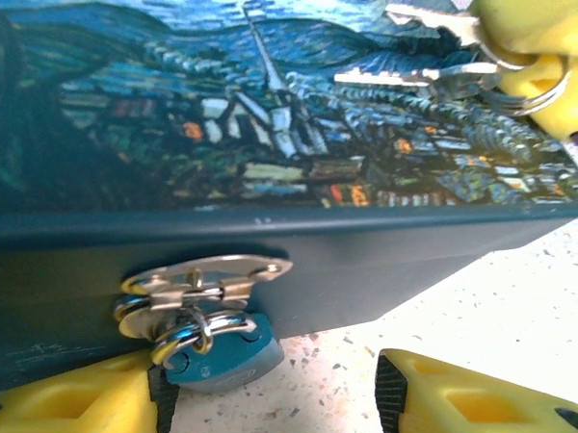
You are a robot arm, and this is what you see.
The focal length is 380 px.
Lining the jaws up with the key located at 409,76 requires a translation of 26 mm to the right and 67 mm up.
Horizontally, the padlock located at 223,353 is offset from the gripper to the left.
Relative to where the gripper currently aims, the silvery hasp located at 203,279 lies 10 mm to the left and 43 mm up.
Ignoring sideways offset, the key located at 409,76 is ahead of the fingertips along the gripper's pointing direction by 12 mm.
